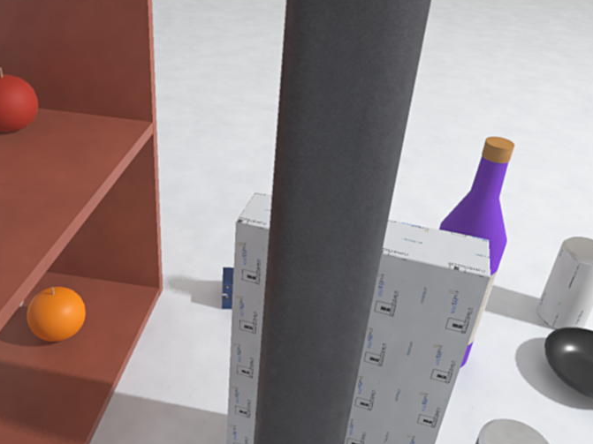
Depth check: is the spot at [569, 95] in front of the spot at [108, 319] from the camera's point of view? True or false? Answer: false
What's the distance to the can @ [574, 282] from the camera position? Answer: Approximately 80.2 centimeters.
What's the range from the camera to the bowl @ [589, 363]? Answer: Looks like 79.2 centimeters.
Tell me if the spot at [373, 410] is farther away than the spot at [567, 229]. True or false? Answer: false
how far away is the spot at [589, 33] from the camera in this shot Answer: The spot at [589, 33] sits about 239.6 centimeters away.
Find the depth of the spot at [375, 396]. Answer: Depth: 52.8 centimeters.
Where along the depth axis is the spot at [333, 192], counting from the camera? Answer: About 23.8 centimeters.
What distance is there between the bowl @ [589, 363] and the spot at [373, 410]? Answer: The distance is about 40.3 centimeters.
